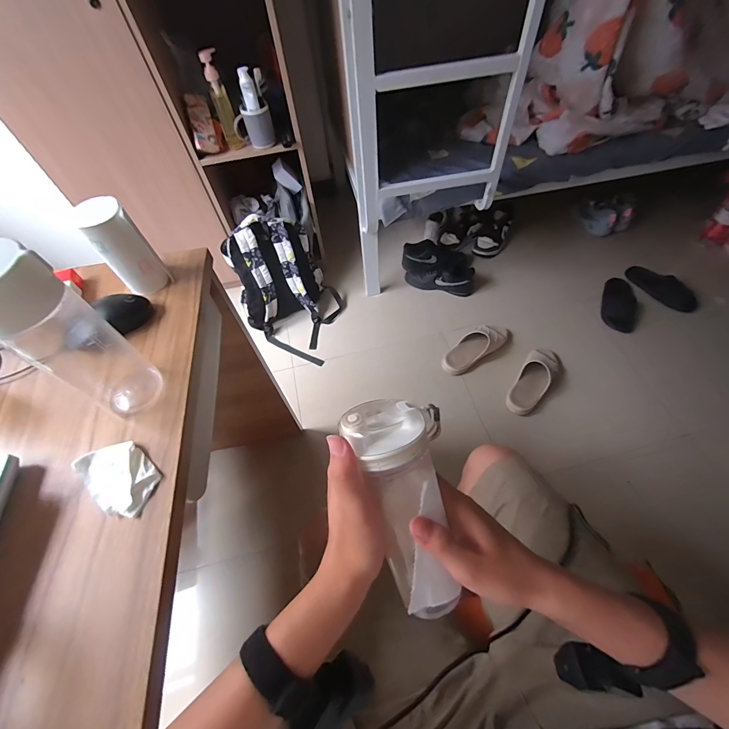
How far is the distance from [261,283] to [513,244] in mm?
1109

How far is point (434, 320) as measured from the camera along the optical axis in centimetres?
157.0

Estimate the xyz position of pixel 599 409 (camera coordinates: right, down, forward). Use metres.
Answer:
(0.946, 0.182, 1.398)

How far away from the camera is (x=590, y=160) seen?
123.3cm

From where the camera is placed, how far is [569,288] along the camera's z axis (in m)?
1.500

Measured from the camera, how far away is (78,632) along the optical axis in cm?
30.5

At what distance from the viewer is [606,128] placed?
119.9 centimetres

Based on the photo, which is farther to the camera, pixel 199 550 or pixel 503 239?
pixel 503 239

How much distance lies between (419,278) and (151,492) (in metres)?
1.304

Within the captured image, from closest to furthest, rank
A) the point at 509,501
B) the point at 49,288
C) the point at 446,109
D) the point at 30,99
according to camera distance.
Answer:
the point at 49,288 → the point at 509,501 → the point at 30,99 → the point at 446,109

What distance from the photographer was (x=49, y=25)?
0.810 metres

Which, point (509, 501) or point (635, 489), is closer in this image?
point (509, 501)

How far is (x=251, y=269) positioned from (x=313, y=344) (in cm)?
35.9

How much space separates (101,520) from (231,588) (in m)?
0.942

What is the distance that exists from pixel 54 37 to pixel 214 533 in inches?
53.88

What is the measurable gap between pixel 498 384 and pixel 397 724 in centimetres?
98.6

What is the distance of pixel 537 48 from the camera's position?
1099 mm

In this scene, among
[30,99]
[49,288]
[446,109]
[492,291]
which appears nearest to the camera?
[49,288]

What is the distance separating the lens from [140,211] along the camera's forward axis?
116.3 cm

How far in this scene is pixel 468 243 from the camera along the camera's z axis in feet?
5.212

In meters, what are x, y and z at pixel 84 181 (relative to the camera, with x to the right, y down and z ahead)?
(-0.872, -0.569, 1.080)

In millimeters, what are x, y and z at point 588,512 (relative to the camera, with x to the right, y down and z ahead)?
(671, 442, 1037)

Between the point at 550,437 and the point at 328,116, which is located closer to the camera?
the point at 550,437
